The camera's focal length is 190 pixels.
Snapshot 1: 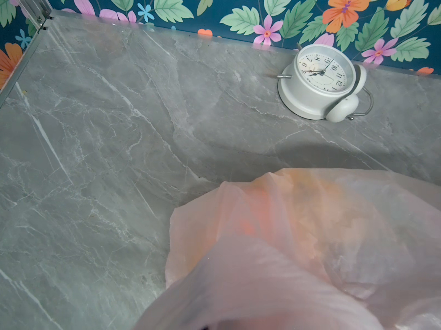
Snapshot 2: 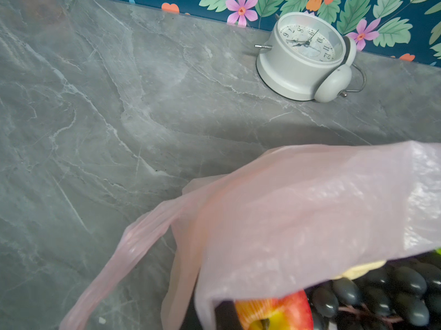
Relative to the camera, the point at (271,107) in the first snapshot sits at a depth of 13.3 inches.
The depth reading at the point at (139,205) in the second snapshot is 7.1 inches.
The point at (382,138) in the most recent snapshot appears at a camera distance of 11.1 inches.
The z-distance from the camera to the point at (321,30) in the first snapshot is 15.2 inches.
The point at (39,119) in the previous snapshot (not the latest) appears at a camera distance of 10.9 inches.
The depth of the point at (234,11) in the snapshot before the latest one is 14.4 inches.
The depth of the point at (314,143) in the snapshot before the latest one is 12.7 inches.
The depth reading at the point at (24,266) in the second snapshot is 5.7 inches.
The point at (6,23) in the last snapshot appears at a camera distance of 9.5 inches.
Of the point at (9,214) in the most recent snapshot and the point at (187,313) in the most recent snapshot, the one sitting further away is the point at (9,214) in the most recent snapshot.
